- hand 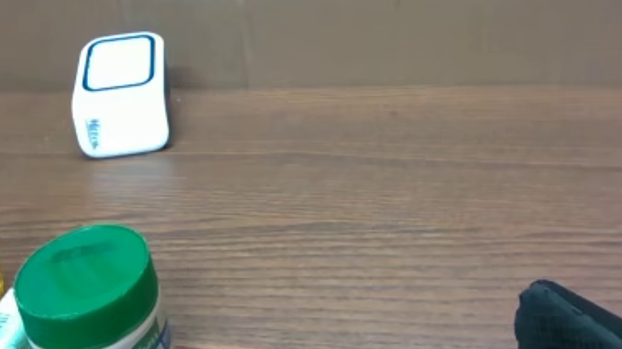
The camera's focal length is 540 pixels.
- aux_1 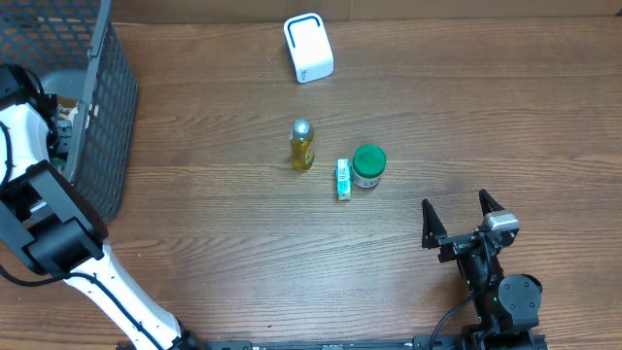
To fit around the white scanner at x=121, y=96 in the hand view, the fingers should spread 9.4 cm.
